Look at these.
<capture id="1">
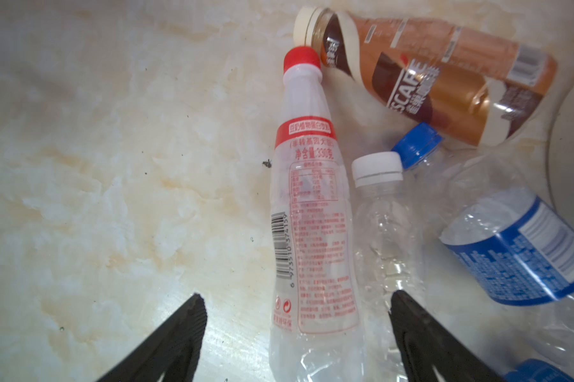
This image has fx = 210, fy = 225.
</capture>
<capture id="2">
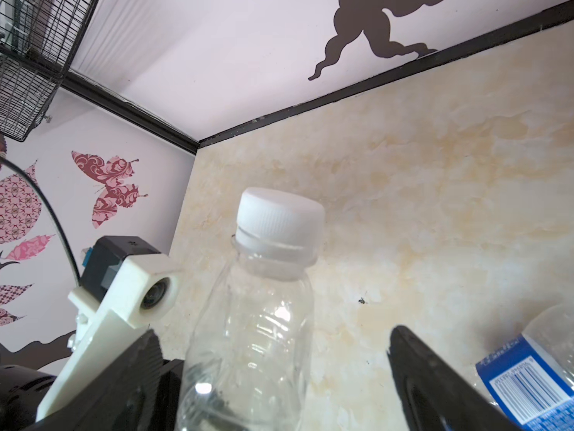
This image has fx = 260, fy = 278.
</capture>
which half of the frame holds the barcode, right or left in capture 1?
Right.
